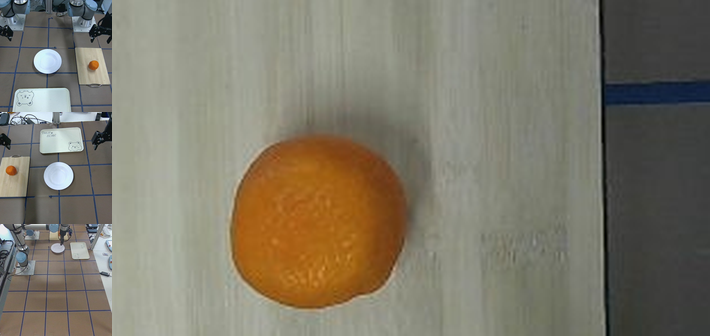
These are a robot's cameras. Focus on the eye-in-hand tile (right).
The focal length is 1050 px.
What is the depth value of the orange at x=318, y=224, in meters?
0.412 m
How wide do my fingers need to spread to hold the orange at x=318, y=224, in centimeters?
7.2 cm
